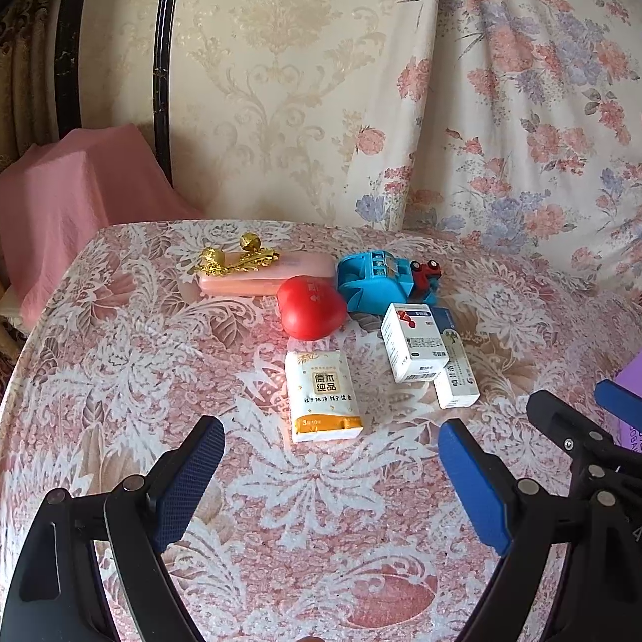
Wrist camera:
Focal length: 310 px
From the image, the width of the red heart at 310,305 is estimated at 6.3 centimeters.
The red heart at 310,305 lies at roughly 26.5 centimeters from the camera.
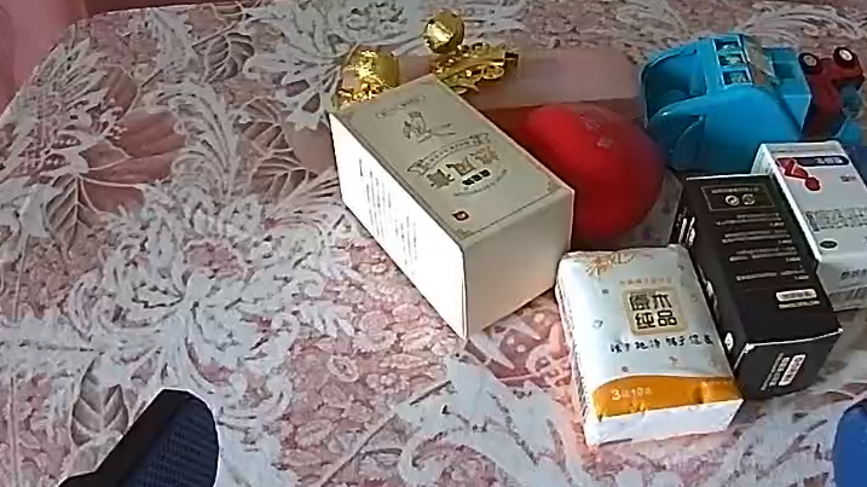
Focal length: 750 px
From the image, the width of the cream box at 477,225 is estimated at 6.7 centimeters.
The blue toy at 726,94 lies at roughly 32.9 centimeters from the camera.
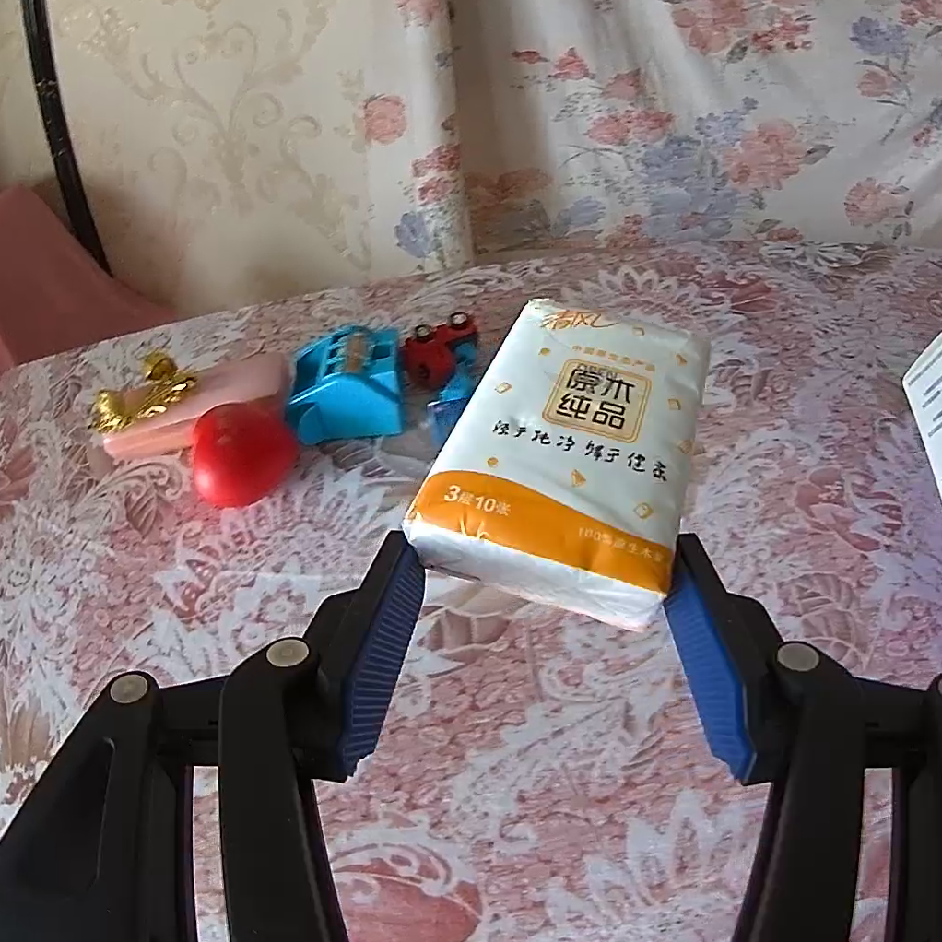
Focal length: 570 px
From the image, the width of the white-and-orange tissue pack at 551,495 is estimated at 4.8 centimeters.
The floral sheet at 541,803 lies at roughly 20.1 centimeters from the camera.
